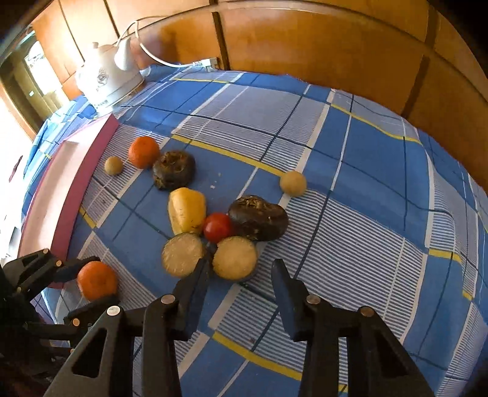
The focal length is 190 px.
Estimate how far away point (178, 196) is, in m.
0.152
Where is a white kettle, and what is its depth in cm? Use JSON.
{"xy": [110, 86], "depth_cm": 26.9}
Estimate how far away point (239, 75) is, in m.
0.288
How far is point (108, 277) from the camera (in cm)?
13.0
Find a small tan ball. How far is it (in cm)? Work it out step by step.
Location: (292, 182)
Edges: (279, 183), (306, 183)
Apparent size = 306 - 279 = 27 px
Physical size ≈ 2.4 cm
Depth = focal length * physical size / apparent size = 190 * 2.4 / 27 = 16.9 cm
